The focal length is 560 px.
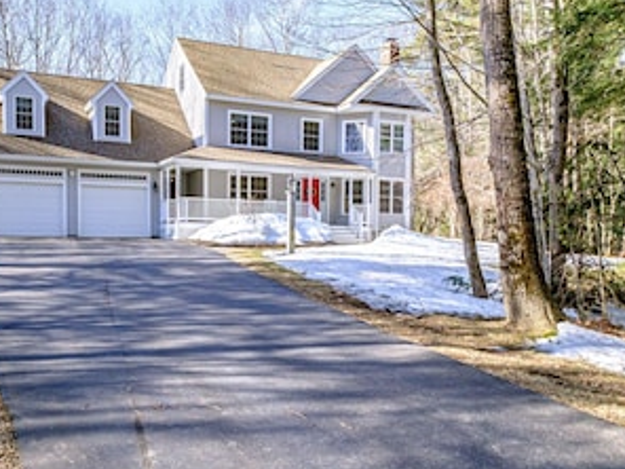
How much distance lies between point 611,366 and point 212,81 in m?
17.2

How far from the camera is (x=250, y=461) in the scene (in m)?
2.94

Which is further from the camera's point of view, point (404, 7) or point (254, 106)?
point (254, 106)

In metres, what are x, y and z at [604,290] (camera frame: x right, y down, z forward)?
(4.23, 0.81, 8.59)

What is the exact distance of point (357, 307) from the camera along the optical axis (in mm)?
7421

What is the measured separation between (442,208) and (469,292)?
18.0 metres

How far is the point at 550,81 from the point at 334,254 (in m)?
6.19

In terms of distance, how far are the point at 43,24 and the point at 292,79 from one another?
47.2 ft

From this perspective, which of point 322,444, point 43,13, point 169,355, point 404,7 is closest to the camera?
point 322,444

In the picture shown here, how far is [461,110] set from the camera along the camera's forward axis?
23.1 meters

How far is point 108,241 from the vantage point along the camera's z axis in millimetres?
15945

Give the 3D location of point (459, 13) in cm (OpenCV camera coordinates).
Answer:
(360, -552, 1443)

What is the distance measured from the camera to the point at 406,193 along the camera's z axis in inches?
852

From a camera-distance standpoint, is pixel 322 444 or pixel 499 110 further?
pixel 499 110

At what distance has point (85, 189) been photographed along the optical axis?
1799 centimetres

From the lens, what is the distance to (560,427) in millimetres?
3622

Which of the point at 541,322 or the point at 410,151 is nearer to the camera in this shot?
the point at 541,322

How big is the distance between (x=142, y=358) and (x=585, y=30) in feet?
18.5

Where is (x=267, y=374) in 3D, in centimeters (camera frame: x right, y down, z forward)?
(-37, 110, 440)

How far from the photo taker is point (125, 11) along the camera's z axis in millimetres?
29780

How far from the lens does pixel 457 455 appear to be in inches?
125

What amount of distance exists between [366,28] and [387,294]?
13.5 ft

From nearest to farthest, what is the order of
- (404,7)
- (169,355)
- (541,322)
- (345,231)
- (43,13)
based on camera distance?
(169,355) < (541,322) < (404,7) < (345,231) < (43,13)
